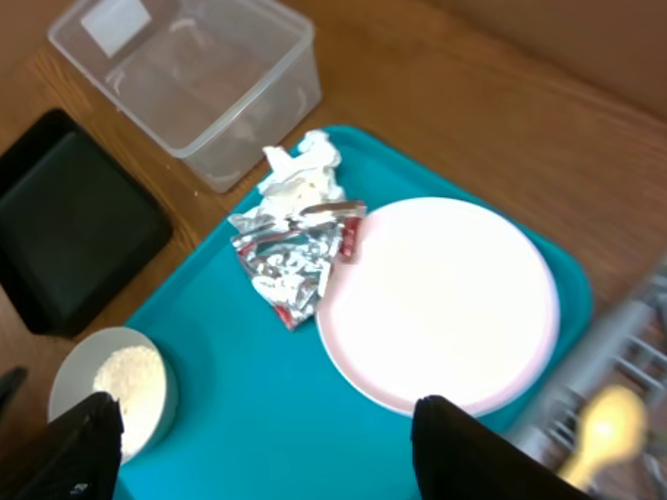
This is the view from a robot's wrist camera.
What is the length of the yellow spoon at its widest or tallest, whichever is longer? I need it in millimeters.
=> Roughly 57 millimeters.
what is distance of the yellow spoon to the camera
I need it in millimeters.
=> Roughly 298 millimeters.
